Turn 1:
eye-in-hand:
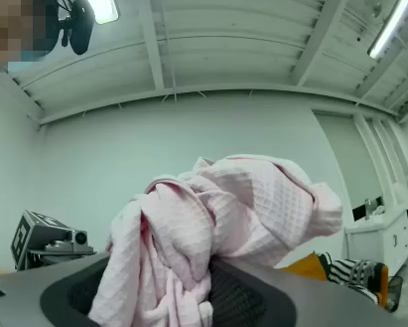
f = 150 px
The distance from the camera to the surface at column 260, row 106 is 193cm.
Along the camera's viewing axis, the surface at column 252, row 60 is 173cm out.
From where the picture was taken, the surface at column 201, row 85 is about 175cm away.
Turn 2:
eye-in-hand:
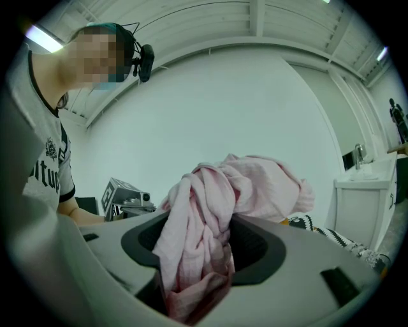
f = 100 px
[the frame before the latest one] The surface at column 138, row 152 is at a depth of 142cm.
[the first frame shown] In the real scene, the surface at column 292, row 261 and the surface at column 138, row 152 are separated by 170cm, point to point.
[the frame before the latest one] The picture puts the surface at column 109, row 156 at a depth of 136cm.
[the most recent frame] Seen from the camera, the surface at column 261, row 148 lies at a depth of 71cm.
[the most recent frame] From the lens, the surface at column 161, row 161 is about 85cm away.
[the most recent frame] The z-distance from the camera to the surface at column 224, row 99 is 78cm.
